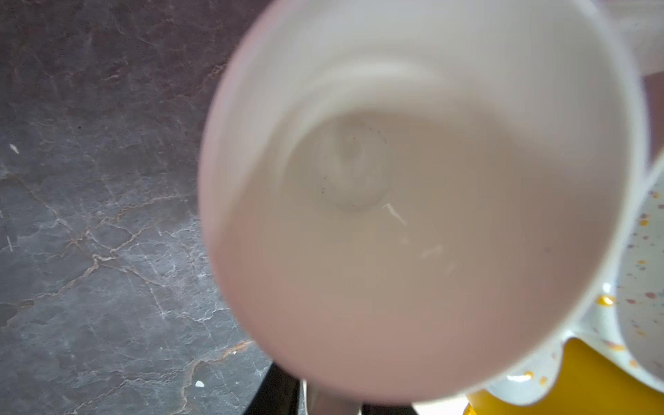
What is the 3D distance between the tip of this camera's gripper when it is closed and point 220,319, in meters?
0.106

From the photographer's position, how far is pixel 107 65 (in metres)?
0.129

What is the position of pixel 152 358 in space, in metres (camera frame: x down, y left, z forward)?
(0.104, 0.129, 0.169)

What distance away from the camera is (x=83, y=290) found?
15.6 centimetres

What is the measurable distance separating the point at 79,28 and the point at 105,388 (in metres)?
0.224

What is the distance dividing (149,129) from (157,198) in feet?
0.127

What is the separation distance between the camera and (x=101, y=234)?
149 mm

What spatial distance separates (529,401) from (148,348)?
0.718 ft

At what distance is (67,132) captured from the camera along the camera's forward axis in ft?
0.444

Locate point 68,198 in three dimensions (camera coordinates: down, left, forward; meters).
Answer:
(-0.004, 0.161, 0.143)

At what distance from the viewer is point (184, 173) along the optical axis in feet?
0.468

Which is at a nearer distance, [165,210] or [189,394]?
[165,210]

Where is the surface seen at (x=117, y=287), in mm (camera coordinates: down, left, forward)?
(51, 143, 157)

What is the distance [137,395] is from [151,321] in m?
0.062

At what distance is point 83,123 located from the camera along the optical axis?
135 mm

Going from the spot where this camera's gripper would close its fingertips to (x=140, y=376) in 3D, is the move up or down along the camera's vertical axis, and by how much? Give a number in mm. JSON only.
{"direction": "down", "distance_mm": 68}

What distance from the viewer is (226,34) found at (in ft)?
0.420

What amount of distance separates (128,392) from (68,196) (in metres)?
0.140

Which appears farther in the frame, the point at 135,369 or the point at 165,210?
the point at 135,369

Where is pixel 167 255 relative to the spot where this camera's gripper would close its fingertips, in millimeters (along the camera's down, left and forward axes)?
(-20, 106, 58)

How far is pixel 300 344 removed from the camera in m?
0.054

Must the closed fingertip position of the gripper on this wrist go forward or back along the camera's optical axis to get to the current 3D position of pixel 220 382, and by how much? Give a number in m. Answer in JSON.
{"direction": "forward", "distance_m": 0.080}

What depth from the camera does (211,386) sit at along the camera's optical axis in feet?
0.577

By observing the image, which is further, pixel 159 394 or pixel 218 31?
pixel 159 394

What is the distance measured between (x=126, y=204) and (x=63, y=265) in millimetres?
60
